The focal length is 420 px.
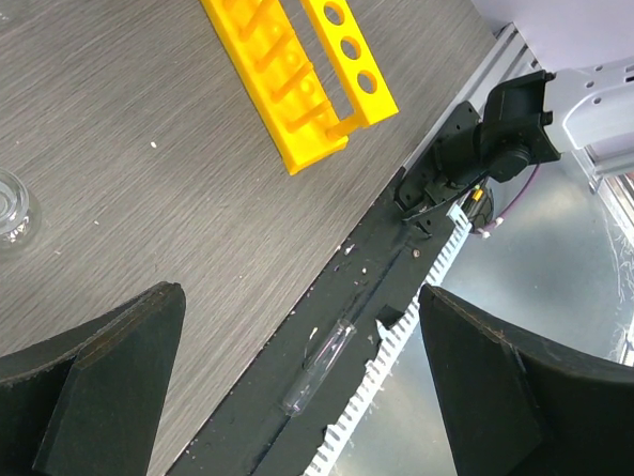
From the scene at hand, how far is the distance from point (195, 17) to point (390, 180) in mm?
262

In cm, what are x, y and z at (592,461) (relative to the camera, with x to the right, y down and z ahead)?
(4.2, 3.4, 6.4)

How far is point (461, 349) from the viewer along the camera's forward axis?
11.0 centimetres

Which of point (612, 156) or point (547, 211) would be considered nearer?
point (547, 211)

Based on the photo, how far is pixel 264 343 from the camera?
0.377 metres

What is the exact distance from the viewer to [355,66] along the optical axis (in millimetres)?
355

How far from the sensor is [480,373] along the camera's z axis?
9.8 cm

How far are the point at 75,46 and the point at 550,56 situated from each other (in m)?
0.676

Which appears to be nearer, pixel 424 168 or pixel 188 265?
pixel 188 265

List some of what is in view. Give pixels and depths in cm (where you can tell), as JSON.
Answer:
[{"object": "spare clear tube", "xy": [319, 368]}, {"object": "black strip", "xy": [257, 409], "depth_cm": 36.4}]

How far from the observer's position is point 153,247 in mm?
339

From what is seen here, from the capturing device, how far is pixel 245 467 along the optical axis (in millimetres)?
351

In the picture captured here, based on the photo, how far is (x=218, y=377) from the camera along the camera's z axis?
35.1 centimetres

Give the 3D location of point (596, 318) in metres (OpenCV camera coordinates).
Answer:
(0.441, 0.127, 0.664)

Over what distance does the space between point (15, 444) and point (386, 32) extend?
55.1 centimetres

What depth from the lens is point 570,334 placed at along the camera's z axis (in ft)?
2.039

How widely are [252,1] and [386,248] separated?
0.283 m

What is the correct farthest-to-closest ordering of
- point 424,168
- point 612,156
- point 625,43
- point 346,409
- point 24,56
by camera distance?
1. point 612,156
2. point 625,43
3. point 424,168
4. point 346,409
5. point 24,56
